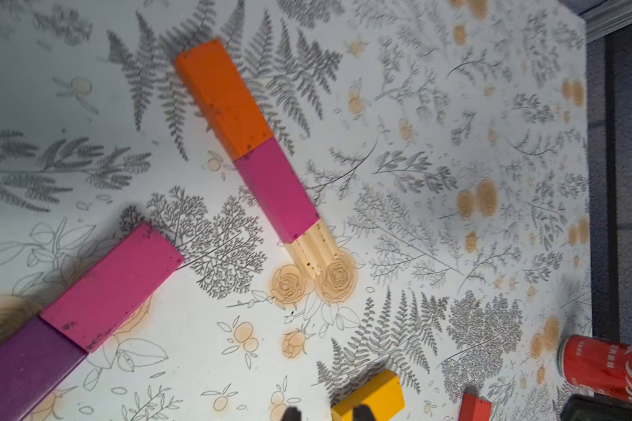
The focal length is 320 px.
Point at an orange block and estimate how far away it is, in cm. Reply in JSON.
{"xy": [204, 67], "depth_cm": 18.6}
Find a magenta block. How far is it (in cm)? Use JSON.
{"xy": [118, 284], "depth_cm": 16.2}
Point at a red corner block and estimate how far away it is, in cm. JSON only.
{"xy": [475, 407], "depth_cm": 32.3}
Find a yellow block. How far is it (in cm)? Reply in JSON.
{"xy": [380, 393], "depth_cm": 25.4}
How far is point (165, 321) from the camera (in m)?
0.187
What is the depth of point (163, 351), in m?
0.186
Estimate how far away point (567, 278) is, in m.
0.470
